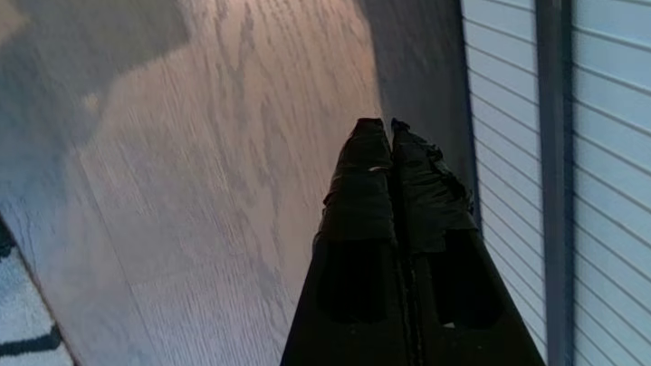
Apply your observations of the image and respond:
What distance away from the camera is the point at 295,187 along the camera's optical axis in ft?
2.011

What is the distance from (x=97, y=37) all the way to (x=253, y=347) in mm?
382

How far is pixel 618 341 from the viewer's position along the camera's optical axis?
354 millimetres

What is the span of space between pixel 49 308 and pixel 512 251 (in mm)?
462

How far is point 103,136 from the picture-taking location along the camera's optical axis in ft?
1.800

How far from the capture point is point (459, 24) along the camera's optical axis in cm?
57.7

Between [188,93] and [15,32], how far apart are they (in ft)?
0.501

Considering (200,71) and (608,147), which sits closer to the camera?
(608,147)

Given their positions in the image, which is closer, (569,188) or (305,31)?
(569,188)

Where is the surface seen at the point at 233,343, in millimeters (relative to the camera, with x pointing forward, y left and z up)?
(678, 106, -185)

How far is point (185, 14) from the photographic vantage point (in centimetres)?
51.9

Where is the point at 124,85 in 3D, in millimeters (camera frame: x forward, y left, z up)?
(534, 184, 89)

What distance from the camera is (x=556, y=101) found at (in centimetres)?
33.5

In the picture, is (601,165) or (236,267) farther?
(236,267)

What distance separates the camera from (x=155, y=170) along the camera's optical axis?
1.880 feet

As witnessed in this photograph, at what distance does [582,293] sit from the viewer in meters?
0.381

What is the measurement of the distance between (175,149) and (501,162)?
306mm

